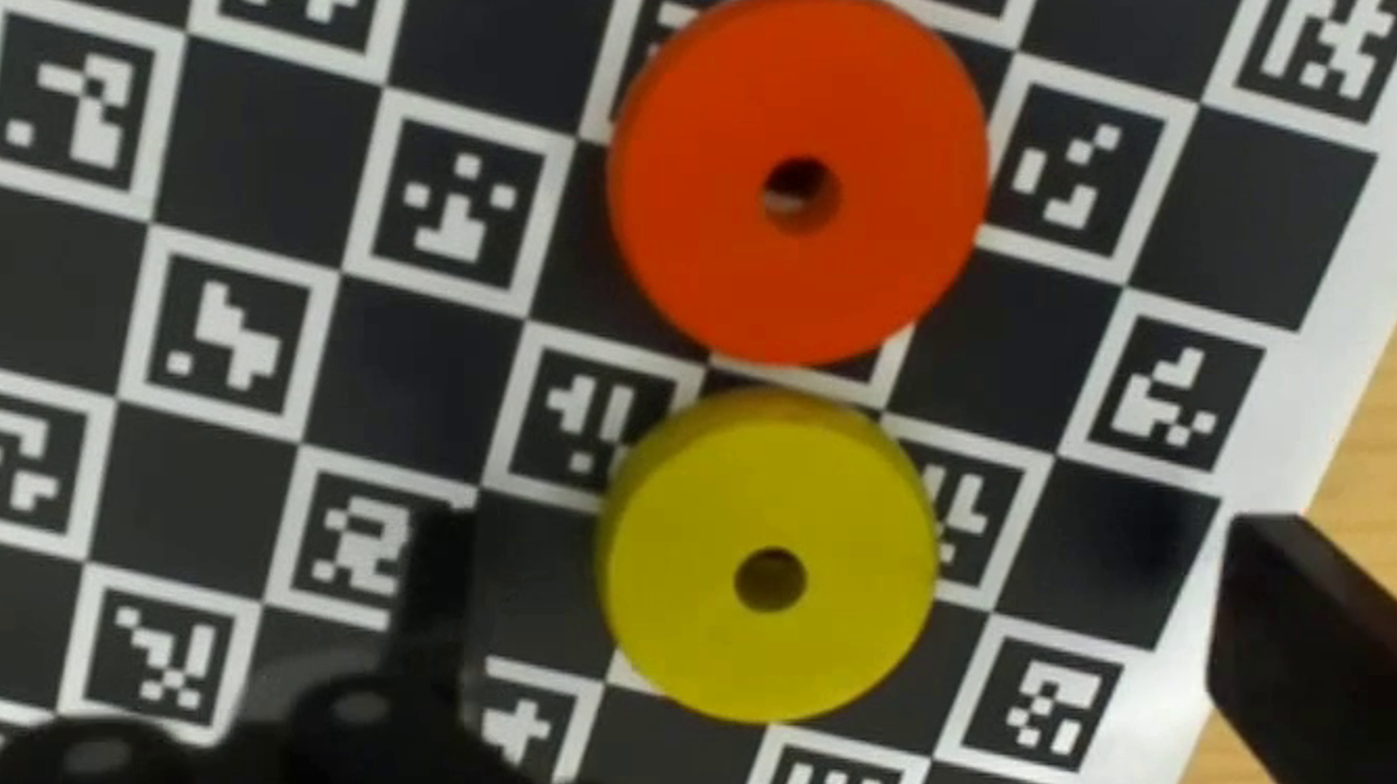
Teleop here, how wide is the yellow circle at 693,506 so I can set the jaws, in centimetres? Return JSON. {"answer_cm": 3.6}
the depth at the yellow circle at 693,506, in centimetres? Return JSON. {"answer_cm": 15.9}
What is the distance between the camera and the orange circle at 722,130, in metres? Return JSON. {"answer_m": 0.146}
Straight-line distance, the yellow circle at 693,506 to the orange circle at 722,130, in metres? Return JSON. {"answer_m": 0.040}
